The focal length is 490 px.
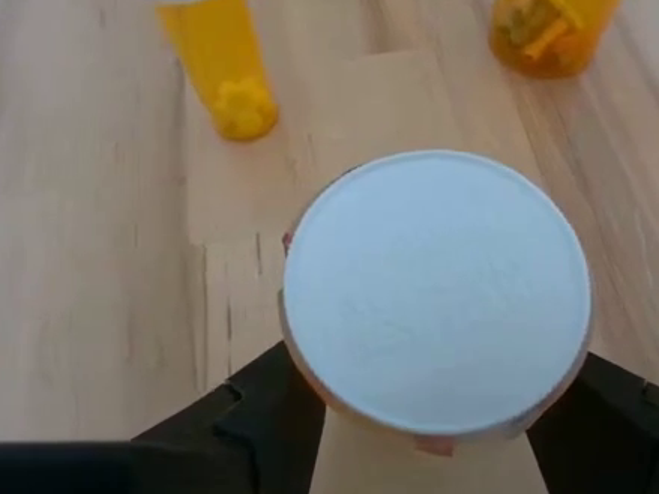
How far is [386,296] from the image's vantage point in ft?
0.222

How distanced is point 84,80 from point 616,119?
0.628 feet

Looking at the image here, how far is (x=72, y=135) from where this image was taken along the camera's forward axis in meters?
0.179

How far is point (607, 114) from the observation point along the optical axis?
0.157 metres

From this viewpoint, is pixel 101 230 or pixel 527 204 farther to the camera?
pixel 101 230

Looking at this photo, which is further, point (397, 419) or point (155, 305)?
point (155, 305)

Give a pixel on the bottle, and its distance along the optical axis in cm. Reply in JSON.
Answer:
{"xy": [436, 292], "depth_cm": 6.7}

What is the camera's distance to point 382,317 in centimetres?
6.7

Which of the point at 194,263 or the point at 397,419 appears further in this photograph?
the point at 194,263

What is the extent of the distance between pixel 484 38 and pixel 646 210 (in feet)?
0.284

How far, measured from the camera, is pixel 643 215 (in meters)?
0.140

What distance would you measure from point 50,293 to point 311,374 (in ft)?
0.390

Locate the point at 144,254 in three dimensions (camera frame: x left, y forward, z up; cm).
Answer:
(5.6, 15.5, -0.2)

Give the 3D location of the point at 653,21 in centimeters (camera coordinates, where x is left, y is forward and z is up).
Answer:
(-12.3, 17.3, 8.6)

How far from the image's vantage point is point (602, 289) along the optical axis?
0.433ft

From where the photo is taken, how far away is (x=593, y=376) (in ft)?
0.239

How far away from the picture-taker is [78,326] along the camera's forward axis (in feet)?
0.483

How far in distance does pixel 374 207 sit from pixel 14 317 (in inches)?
5.05
